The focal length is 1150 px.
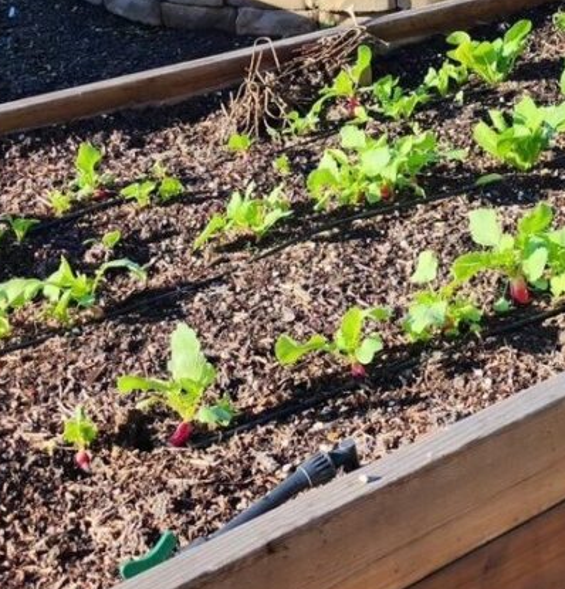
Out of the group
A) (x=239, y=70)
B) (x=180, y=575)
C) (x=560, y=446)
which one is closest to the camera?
(x=180, y=575)

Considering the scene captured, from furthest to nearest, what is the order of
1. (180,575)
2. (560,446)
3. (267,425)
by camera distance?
1. (267,425)
2. (560,446)
3. (180,575)

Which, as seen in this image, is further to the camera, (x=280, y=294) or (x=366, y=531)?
(x=280, y=294)

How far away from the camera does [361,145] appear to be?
2.74 m

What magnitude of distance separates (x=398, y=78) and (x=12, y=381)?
1.61m

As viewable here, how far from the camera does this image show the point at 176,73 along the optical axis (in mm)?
3152

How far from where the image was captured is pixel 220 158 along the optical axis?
9.61 feet

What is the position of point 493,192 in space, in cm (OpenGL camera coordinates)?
(50, 24, -268)

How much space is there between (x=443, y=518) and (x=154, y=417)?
627 mm

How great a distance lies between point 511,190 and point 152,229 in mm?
838

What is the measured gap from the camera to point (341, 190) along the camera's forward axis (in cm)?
260

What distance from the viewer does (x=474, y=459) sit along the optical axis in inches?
62.3

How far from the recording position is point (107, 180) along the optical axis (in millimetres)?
2796

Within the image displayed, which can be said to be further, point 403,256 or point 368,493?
point 403,256

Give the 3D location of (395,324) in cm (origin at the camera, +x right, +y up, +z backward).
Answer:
(22, -6, -221)

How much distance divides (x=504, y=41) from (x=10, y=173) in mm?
1369

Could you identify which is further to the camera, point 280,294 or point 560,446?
point 280,294

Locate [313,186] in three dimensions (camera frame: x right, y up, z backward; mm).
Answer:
(70, 244, -2597)

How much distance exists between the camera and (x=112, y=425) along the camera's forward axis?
200cm

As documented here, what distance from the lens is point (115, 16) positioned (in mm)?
5617

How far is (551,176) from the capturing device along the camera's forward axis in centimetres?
273

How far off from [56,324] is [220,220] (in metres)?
0.43

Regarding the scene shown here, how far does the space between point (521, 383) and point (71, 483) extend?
0.76 meters
